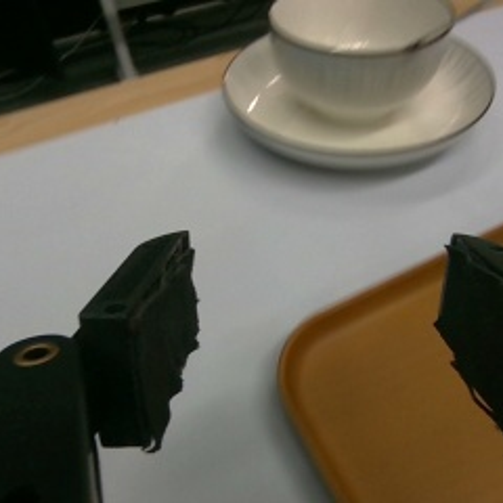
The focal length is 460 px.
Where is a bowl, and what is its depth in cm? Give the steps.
Pixel: (382, 68)
Edge pixels: (275, 60), (441, 60)
Apparent span = 441 - 275 = 166 px
True span ≈ 9.7 cm
Distance from the camera = focal length * true span / apparent span = 460 * 9.7 / 166 = 26.9 cm
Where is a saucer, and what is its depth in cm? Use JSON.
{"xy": [422, 126], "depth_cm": 30.5}
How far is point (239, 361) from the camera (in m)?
0.21
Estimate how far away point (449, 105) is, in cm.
31.3
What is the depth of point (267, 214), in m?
0.27
